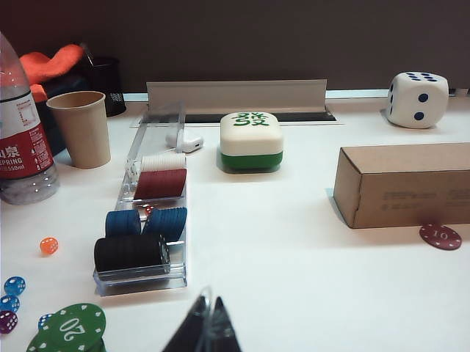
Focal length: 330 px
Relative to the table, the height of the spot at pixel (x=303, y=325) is 0.0cm.
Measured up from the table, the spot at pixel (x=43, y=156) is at 5.3cm.
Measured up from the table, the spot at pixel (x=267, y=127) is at 6.1cm.
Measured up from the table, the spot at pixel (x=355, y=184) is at 5.1cm.
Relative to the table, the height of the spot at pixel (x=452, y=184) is 5.0cm.
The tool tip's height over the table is 14.9cm.
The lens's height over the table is 23.0cm.
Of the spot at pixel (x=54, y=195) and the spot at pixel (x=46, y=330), the spot at pixel (x=46, y=330) is higher.
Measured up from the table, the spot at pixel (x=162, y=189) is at 2.8cm.
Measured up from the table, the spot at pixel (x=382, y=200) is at 3.4cm.
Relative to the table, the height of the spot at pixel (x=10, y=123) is 10.2cm.
